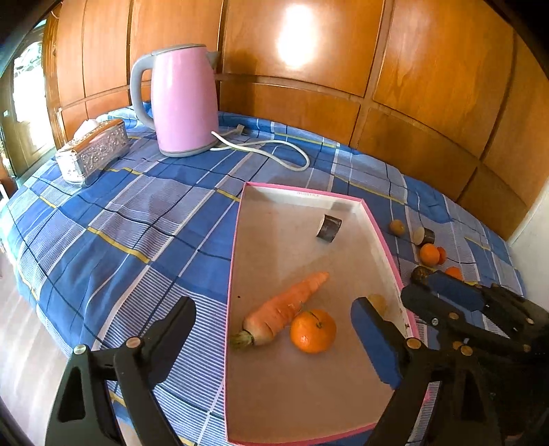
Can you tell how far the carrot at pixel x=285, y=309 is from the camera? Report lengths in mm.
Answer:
around 173 millimetres
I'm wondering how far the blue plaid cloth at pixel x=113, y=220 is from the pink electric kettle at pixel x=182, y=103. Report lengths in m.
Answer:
around 0.246 metres
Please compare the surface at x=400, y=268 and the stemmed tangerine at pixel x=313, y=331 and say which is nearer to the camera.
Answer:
the stemmed tangerine at pixel x=313, y=331
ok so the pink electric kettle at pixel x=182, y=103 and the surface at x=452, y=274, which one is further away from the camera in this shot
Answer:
the pink electric kettle at pixel x=182, y=103
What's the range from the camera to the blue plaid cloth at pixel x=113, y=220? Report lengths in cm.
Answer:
around 25.4 centimetres
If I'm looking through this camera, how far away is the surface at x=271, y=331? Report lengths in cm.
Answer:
around 16.0 centimetres
